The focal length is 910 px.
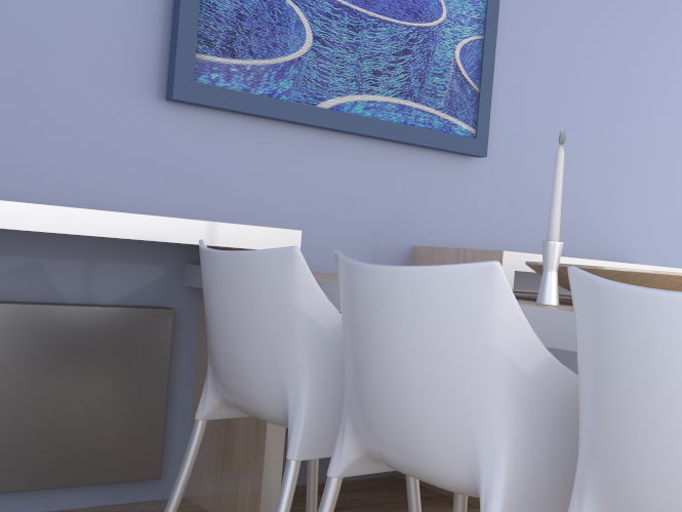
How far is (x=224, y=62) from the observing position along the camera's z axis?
109 inches

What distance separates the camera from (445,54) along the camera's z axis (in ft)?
10.7

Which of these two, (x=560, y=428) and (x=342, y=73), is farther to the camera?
(x=342, y=73)

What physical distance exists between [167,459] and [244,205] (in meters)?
0.81

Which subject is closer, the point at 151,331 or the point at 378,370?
the point at 378,370

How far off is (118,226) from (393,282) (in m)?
0.97

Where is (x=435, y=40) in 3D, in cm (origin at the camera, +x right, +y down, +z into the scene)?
(34, -76, 322)

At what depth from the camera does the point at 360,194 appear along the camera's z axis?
315 cm

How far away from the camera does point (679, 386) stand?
3.35 feet

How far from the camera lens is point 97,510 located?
8.66ft

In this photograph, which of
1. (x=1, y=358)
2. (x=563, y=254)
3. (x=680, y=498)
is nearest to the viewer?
(x=680, y=498)

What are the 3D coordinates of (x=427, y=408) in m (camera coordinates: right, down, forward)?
(0.14, 0.24, 1.44)

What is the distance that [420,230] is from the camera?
130 inches

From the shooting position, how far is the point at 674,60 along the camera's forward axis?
411 centimetres

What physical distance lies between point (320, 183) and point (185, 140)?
1.63ft

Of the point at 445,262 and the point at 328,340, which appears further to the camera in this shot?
the point at 445,262

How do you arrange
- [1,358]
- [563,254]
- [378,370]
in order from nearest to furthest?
[378,370] < [1,358] < [563,254]

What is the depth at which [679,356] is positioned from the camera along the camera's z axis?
1.01 m

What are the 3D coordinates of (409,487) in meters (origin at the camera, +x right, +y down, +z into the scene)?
(0.15, 0.52, 2.02)

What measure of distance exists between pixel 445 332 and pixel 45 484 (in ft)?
5.10

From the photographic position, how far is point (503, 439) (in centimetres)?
137

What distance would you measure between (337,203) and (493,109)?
2.66 feet

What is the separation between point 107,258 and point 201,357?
1.36 ft
